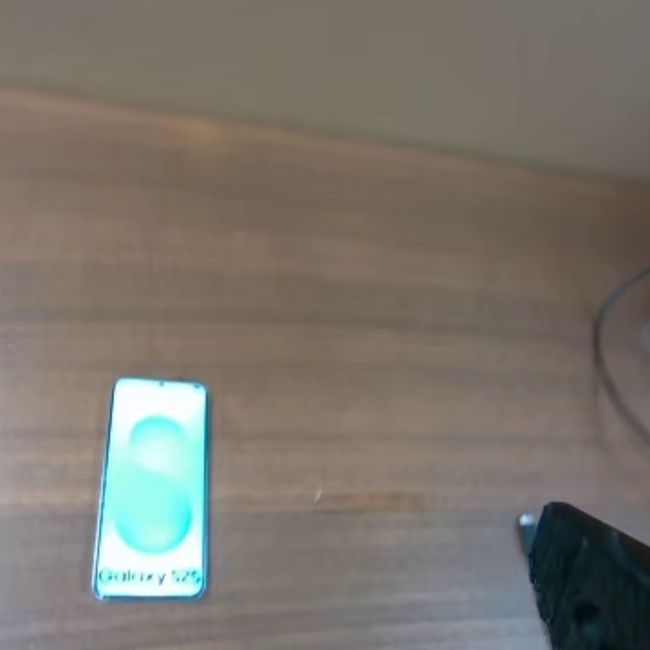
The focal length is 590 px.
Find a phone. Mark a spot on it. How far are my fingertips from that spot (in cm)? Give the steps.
Where the fingertips would meet: at (246, 533), depth ≈ 9.5 cm
Phone: at (152, 504), depth ≈ 38.6 cm
Ahead = object depth − fingertip depth = 38.6 − 9.5 = 29.1 cm
Right of the fingertips ≈ -6.5 cm
Down from the fingertips ≈ 8.4 cm
Distance = √(ahead² + right² + down²) = √(29.1² + (-6.5)² + 8.4²) = 31.0 cm
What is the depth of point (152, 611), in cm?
36.3
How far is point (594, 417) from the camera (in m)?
0.525
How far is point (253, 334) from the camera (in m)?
0.476
